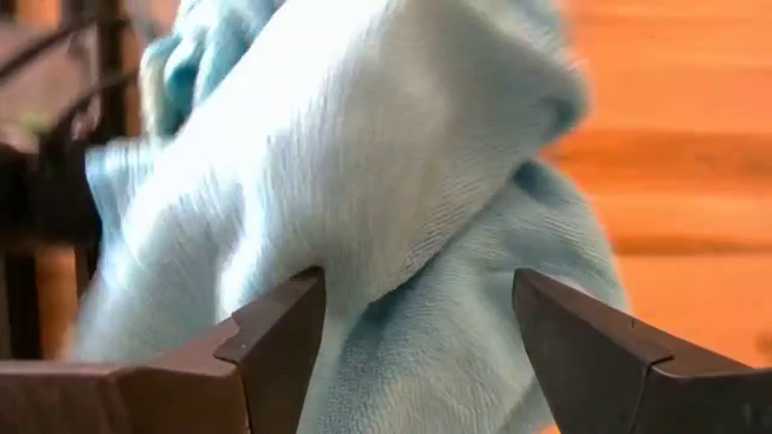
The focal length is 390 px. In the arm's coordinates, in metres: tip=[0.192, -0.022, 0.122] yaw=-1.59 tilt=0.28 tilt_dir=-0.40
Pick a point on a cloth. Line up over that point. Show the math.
Cloth: pixel (346, 163)
Going straight down, the gripper lands at: (382, 232)
Gap right in the picture ≈ -0.022 m
Gap up in the picture ≈ 0.035 m
Picture right, in the arm's axes = (cos(yaw), sin(yaw)) = (cos(-1.59), sin(-1.59)) = (-0.019, -1.000)
Picture up, in the arm's axes = (-sin(yaw), cos(yaw)) = (1.000, -0.019)
Move = gap right × picture right + gap up × picture up = -0.022 × (-0.019, -1.000) + 0.035 × (1.000, -0.019) = (0.035, 0.021) m
Target = tip + move = (0.192, -0.022) + (0.035, 0.021) = (0.227, -0.001) m
Length of the move = √(0.035² + 0.021²) = 0.041 m
Lined up already (within 0.02 m)? 0.041 ≥ 0.02, so no
